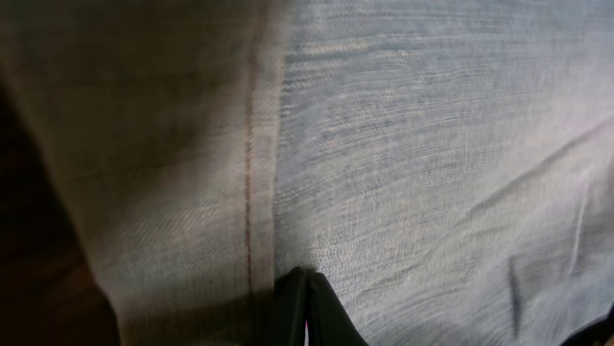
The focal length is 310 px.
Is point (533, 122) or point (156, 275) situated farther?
point (533, 122)

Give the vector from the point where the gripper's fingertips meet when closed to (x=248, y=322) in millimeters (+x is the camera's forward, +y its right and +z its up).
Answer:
(-9, -16, -7)

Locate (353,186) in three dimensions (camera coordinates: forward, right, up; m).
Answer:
(0.088, 0.013, -0.004)

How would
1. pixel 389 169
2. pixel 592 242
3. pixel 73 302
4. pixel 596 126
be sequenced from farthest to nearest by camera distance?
pixel 592 242, pixel 596 126, pixel 389 169, pixel 73 302

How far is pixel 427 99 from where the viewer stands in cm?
9.0

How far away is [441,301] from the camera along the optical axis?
13.2 cm

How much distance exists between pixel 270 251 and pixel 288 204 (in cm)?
1.4

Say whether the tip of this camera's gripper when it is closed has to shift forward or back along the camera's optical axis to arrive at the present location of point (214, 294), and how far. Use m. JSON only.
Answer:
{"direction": "back", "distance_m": 0.018}

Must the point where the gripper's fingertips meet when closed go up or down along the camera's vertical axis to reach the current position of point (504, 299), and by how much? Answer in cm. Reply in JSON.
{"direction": "down", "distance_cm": 2.9}

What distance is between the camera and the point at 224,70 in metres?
0.061

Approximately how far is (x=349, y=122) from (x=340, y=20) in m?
0.024

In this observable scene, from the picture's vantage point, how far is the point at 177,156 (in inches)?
2.43

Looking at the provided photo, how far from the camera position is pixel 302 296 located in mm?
77

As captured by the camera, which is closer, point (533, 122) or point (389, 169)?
point (389, 169)

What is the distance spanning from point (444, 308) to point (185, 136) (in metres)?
0.129

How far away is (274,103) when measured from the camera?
68mm

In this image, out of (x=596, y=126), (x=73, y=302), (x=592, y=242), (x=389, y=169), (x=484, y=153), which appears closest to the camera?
(x=73, y=302)

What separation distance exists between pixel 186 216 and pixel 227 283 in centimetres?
2.2

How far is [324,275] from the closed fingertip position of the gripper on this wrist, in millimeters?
7

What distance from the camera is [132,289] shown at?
0.218 feet

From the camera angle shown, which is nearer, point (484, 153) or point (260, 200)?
point (260, 200)

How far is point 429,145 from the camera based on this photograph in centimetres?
9.8

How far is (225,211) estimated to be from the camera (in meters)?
0.071

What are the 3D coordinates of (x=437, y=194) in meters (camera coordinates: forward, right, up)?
(0.111, 0.046, -0.007)

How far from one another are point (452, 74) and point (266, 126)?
2.35 inches

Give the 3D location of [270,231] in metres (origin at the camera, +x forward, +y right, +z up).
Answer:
(0.079, -0.010, -0.014)
